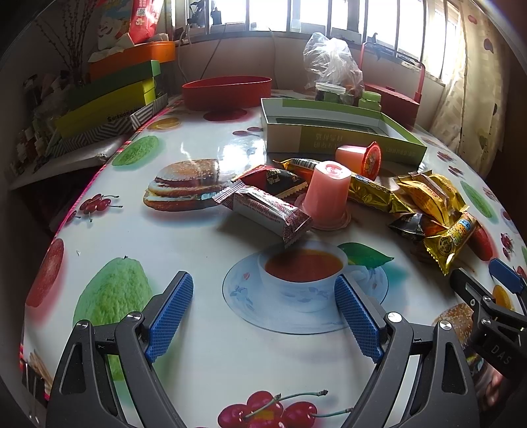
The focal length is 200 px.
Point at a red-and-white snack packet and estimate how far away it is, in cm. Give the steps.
Position in the image: (255, 204)
Endpoints: (230, 187), (302, 234)
Size in the image = sqrt((302 - 230)**2 + (234 - 187)**2) = 86 px
True size ~ 6.8 cm
Depth = focal length * true size / size in the image = 200 * 6.8 / 86 = 15.8 cm
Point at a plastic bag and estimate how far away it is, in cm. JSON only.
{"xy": [328, 60], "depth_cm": 39.5}
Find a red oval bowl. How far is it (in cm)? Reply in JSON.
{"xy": [227, 93], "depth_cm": 33.7}
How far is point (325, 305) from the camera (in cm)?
11.2
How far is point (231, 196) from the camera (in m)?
0.154
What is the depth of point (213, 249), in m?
0.139
